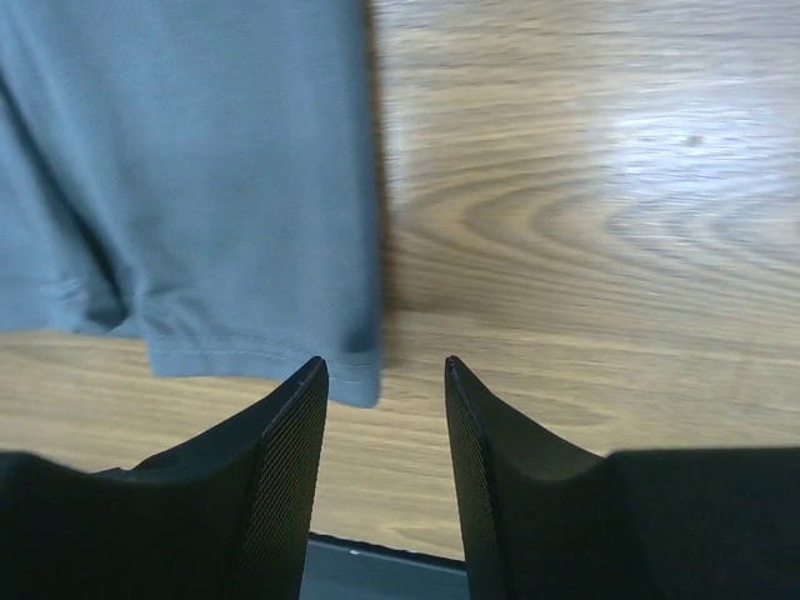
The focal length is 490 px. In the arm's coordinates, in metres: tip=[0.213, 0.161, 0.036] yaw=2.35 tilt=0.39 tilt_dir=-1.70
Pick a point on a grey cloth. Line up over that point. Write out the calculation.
Grey cloth: pixel (190, 203)
Where the gripper would land: (403, 321)
Error right in the picture ≈ -0.072 m
Error up in the picture ≈ 0.038 m
Picture right, in the arm's axes = (cos(yaw), sin(yaw)) = (cos(2.35), sin(2.35)) = (-0.703, 0.711)
Picture up, in the arm's axes = (-sin(yaw), cos(yaw)) = (-0.711, -0.703)
Move = error right × picture right + error up × picture up = -0.072 × (-0.703, 0.711) + 0.038 × (-0.711, -0.703) = (0.024, -0.078) m
Target = tip + move = (0.213, 0.161) + (0.024, -0.078) = (0.237, 0.083) m
Distance to move = √(0.024² + (-0.078)²) = 0.082 m
Lined up already (within 0.02 m)? 0.082 ≥ 0.02, so no
